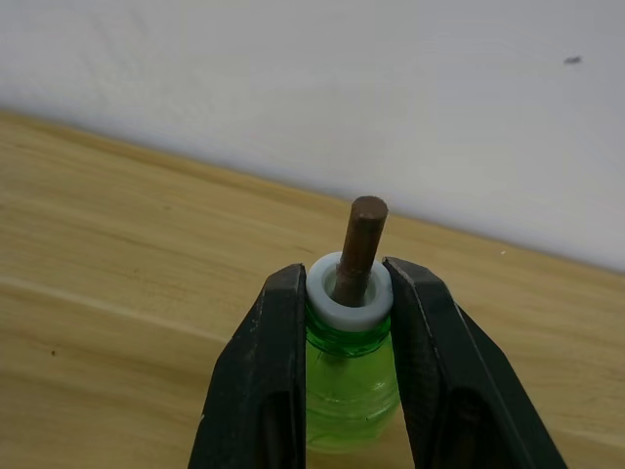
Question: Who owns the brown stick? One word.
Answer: Unknown

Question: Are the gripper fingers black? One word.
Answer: Yes

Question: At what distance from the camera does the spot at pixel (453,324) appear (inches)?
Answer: approximately 2.7in

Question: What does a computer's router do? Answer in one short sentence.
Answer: A router passes data between networks, such as a home network and the internet.

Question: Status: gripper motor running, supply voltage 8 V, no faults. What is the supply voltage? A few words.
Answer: It is 8 V.

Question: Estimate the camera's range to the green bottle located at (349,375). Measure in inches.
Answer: approximately 3.7in

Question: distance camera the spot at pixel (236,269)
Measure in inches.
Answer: approximately 7.2in

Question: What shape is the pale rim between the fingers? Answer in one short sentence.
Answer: The pale rim is a round ring.

